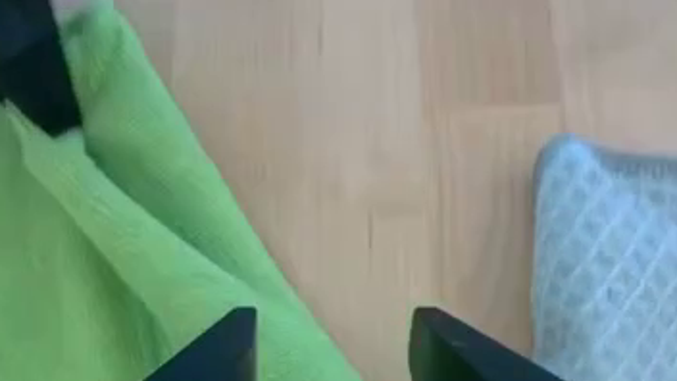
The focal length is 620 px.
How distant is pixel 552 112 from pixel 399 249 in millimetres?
71

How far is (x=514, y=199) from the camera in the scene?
8.43 inches

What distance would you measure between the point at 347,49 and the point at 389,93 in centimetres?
2.4

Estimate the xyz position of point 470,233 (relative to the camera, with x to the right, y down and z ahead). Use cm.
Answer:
(4.3, 1.5, 21.1)

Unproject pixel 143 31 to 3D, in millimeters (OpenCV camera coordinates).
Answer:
(-79, -64, 249)

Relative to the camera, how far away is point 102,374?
0.20m

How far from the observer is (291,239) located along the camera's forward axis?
0.21 m

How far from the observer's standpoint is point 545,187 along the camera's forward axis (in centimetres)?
19.8

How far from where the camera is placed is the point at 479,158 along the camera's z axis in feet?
0.72

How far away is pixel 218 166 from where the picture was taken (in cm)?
22.6

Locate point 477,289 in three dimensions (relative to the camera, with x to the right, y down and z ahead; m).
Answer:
(0.044, 0.032, 0.204)

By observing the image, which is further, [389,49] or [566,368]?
[389,49]

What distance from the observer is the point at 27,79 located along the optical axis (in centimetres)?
20.9

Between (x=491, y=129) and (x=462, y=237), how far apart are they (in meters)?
0.04

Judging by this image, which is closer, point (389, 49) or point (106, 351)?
point (106, 351)

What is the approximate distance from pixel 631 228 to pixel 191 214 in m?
0.14

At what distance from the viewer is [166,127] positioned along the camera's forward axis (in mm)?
224

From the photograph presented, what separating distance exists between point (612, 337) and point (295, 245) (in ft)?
0.33

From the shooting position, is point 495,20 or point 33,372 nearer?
point 33,372

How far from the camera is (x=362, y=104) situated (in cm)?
23.1

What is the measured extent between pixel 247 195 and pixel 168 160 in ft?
0.10
